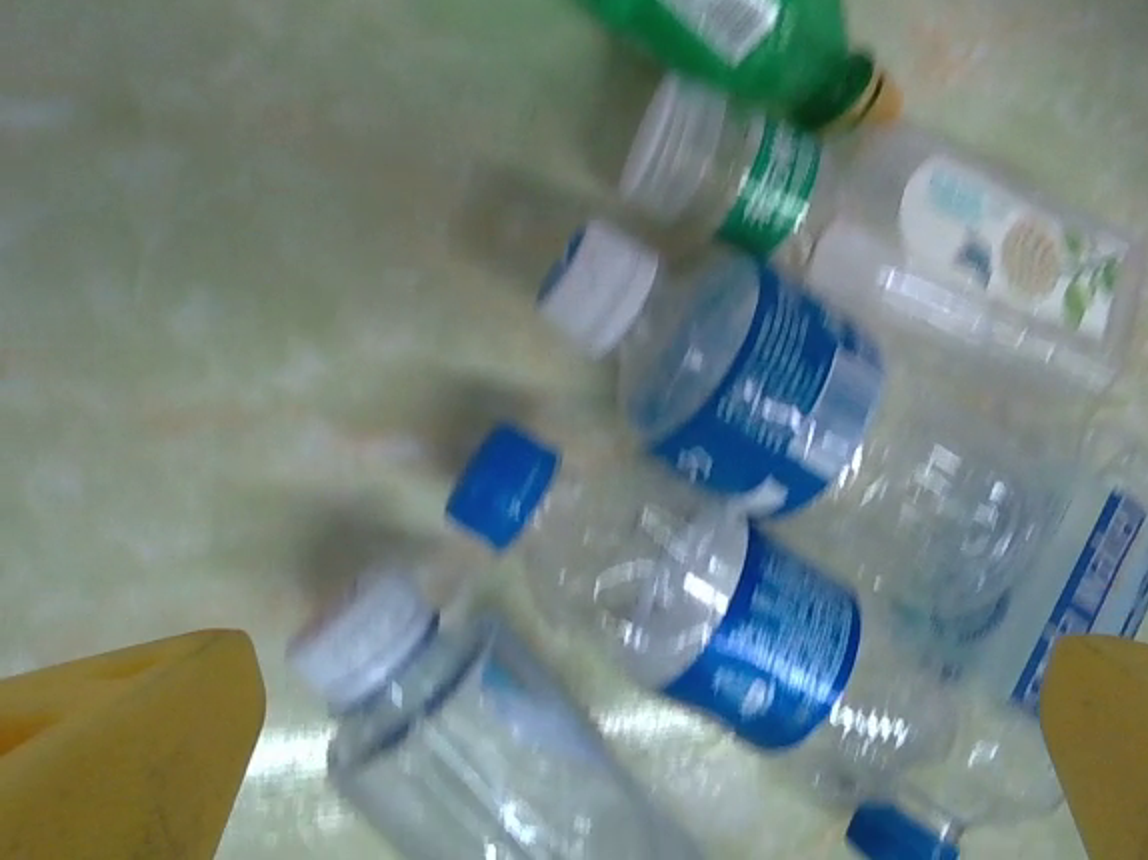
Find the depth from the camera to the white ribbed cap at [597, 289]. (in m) Looks like 0.198 m.
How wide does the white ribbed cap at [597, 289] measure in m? Maybe 0.024 m.
